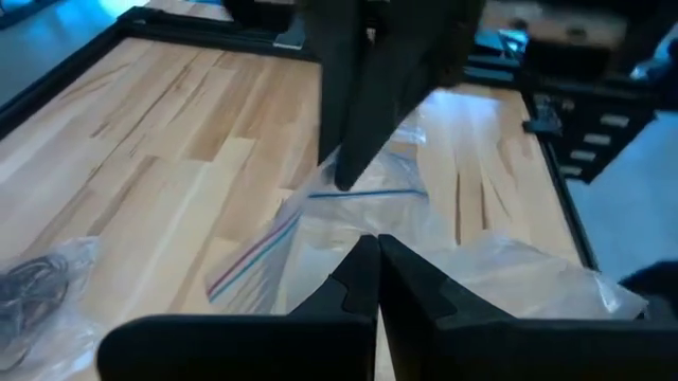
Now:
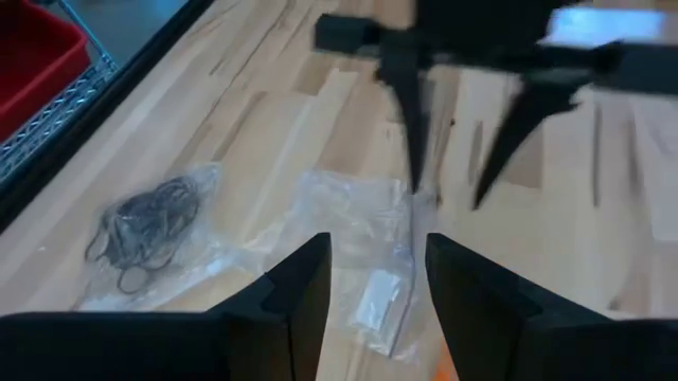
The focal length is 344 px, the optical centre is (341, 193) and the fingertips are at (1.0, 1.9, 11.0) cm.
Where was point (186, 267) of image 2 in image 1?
[45, 364]
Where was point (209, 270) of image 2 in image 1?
[76, 366]
